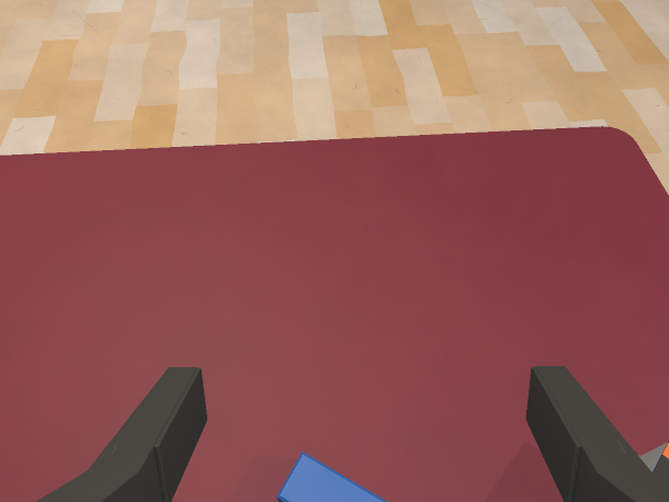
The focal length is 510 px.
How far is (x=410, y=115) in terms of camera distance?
0.311 metres

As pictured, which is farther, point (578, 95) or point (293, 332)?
point (578, 95)

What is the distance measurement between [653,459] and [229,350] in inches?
6.54

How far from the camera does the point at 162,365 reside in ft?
0.721

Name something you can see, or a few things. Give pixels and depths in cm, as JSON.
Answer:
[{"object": "block", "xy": [330, 499], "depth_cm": 18.0}]

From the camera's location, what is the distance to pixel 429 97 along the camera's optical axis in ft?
1.053

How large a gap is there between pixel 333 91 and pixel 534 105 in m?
0.127

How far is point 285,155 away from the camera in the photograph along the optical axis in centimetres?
29.0

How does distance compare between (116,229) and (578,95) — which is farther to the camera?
(578,95)

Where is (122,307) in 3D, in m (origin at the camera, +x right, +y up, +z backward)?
(-0.095, -0.025, -0.235)

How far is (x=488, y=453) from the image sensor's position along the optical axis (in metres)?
0.199

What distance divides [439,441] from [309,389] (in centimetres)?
5.5

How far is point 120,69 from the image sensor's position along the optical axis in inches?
13.19

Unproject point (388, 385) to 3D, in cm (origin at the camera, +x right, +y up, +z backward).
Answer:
(2.3, -5.6, -21.4)

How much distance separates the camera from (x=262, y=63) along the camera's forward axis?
0.340m

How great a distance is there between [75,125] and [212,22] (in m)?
0.127

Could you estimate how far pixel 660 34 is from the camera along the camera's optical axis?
363 mm

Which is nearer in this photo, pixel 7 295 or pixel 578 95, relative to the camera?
pixel 7 295
